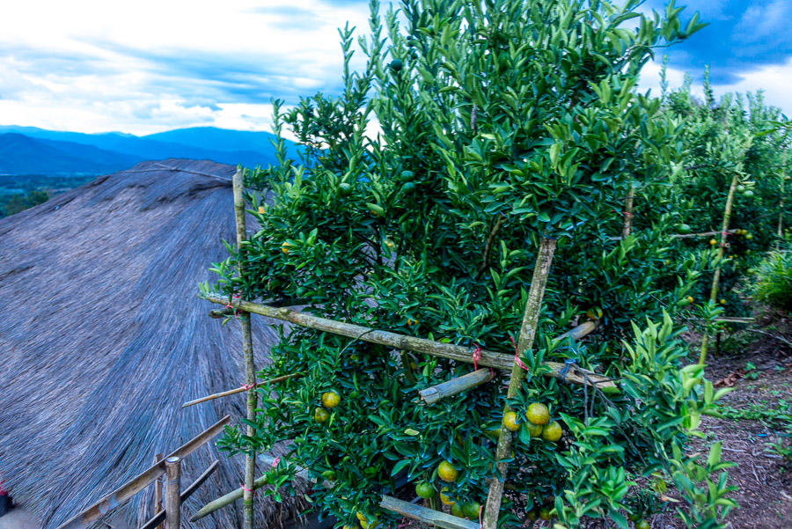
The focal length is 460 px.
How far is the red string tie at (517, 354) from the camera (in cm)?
177.3
